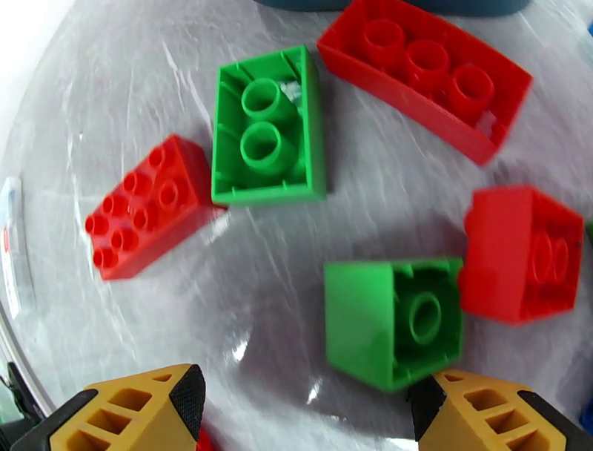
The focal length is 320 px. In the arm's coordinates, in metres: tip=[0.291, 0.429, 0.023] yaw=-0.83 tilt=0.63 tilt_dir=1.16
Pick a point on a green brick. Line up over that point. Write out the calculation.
Green brick: pixel (393, 317)
Spot straight below the gripper: (321, 370)
Offset right in the image ≈ 0.025 m
Offset up in the image ≈ 0.024 m
Image right, in the arm's axes = (cos(yaw), sin(yaw)) = (cos(-0.83), sin(-0.83)) = (0.675, -0.738)
Image up, in the arm's axes = (-sin(yaw), cos(yaw)) = (0.738, 0.675)
Move = offset right × image right + offset up × image up = 0.025 × (0.675, -0.738) + 0.024 × (0.738, 0.675) = (0.035, -0.002) m
Target = tip + move = (0.291, 0.429) + (0.035, -0.002) = (0.326, 0.427) m
Length of the move = √(0.035² + (-0.002)²) = 0.035 m
Lined up already (within 0.02 m)? 0.035 ≥ 0.02, so no
